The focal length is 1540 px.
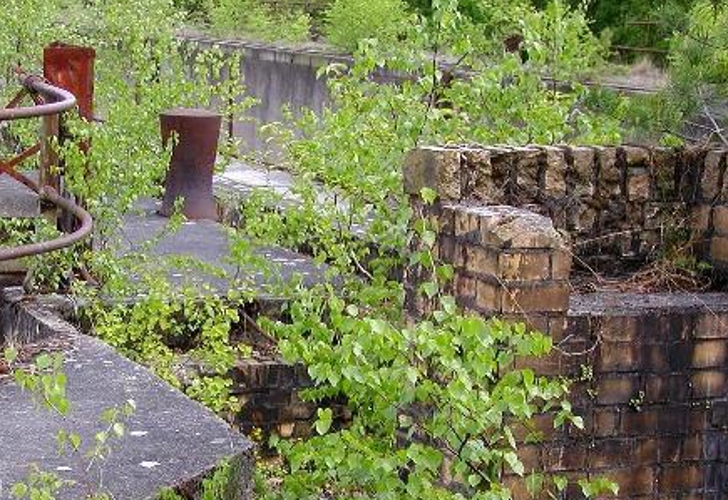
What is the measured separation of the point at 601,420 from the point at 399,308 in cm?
155

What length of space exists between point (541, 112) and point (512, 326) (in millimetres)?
2218

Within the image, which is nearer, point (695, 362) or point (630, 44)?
point (695, 362)

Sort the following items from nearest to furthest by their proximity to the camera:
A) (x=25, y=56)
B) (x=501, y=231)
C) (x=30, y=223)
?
(x=501, y=231) < (x=30, y=223) < (x=25, y=56)

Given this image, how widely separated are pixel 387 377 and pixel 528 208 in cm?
94

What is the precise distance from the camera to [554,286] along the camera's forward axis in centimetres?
438

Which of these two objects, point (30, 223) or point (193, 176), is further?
point (193, 176)

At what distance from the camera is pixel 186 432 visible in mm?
5629

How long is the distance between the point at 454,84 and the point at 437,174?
1829 millimetres

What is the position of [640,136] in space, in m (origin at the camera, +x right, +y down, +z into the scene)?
(1.64, -0.68, 9.17)

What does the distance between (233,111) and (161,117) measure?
2863 millimetres

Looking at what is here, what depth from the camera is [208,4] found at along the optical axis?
3008cm

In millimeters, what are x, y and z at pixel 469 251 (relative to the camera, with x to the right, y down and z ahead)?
(309, 5, 4505)

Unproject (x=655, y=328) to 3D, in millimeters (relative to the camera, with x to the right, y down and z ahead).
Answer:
(851, 230, 4492)

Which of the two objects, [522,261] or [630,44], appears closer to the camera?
[522,261]

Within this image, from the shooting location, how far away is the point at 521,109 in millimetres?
6469

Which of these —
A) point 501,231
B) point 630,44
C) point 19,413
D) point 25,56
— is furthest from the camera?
point 630,44

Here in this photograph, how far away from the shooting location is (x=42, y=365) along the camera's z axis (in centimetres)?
379

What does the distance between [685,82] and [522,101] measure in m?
2.08

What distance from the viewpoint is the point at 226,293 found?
8.39 meters

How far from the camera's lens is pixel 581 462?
14.5ft

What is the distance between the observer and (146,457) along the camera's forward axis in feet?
17.4

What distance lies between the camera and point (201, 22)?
3048cm
